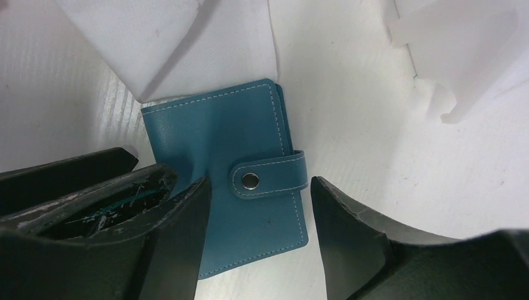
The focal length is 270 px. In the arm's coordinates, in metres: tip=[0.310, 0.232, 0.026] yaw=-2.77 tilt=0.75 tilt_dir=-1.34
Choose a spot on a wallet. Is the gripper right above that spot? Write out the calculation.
Wallet: pixel (219, 134)
Going straight down, the gripper lands at: (259, 179)
Error right in the picture ≈ -0.022 m
Error up in the picture ≈ 0.026 m
Picture right, in the arm's axes = (cos(yaw), sin(yaw)) = (cos(-2.77), sin(-2.77)) = (-0.932, -0.363)
Picture up, in the arm's axes = (-sin(yaw), cos(yaw)) = (0.363, -0.932)
Move = error right × picture right + error up × picture up = -0.022 × (-0.932, -0.363) + 0.026 × (0.363, -0.932) = (0.030, -0.016) m
Goal = tip + move = (0.310, 0.232) + (0.030, -0.016) = (0.340, 0.216) m
Length of the move = √(0.030² + (-0.016)²) = 0.034 m
Lined up (within 0.02 m)? 0.034 ≥ 0.02, so no
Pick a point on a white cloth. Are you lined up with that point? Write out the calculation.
White cloth: pixel (182, 47)
Going straight down, the gripper lands at: (259, 179)
Error right in the picture ≈ -0.040 m
Error up in the picture ≈ 0.073 m
Picture right, in the arm's axes = (cos(yaw), sin(yaw)) = (cos(-2.77), sin(-2.77)) = (-0.932, -0.363)
Picture up, in the arm's axes = (-sin(yaw), cos(yaw)) = (0.363, -0.932)
Move = error right × picture right + error up × picture up = -0.040 × (-0.932, -0.363) + 0.073 × (0.363, -0.932) = (0.064, -0.054) m
Goal = tip + move = (0.310, 0.232) + (0.064, -0.054) = (0.374, 0.178) m
Length of the move = √(0.064² + (-0.054)²) = 0.084 m
Lined up (within 0.02 m)? 0.084 ≥ 0.02, so no
